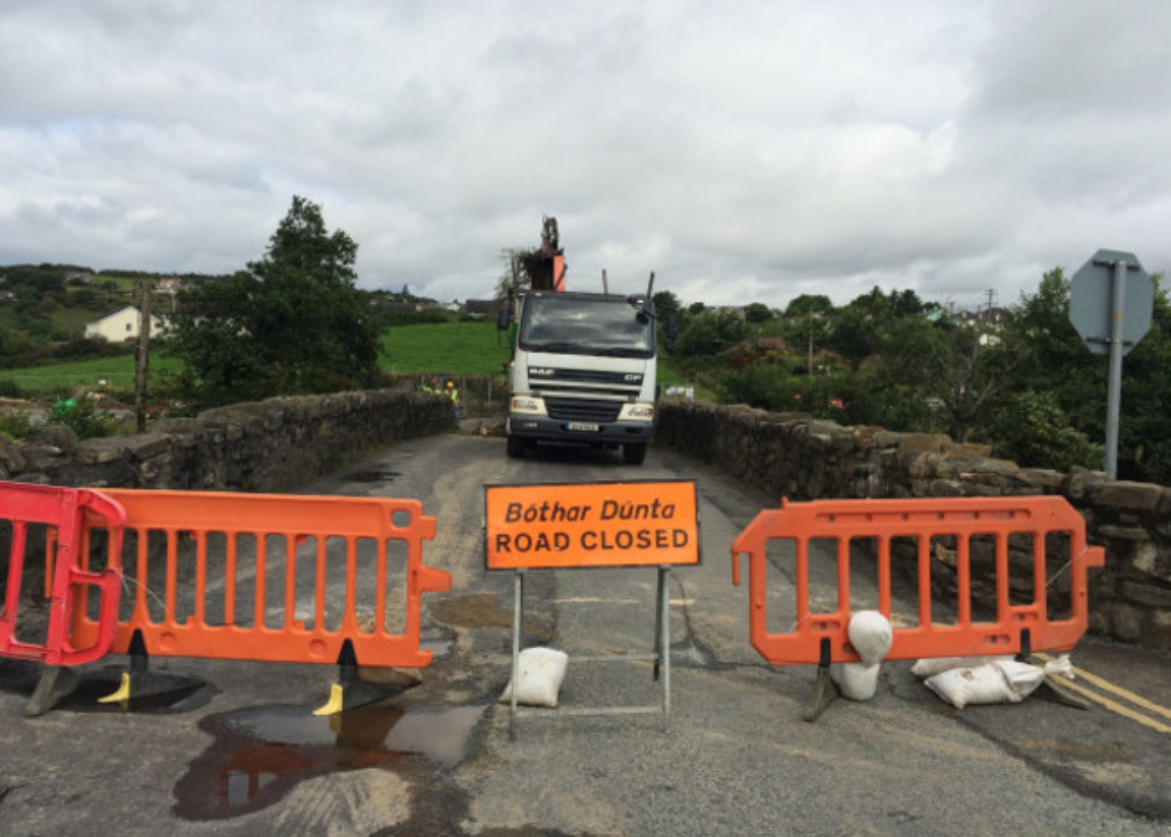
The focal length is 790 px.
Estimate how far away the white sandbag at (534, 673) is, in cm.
389.0
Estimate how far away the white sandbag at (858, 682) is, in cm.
401.6
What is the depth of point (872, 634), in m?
3.96
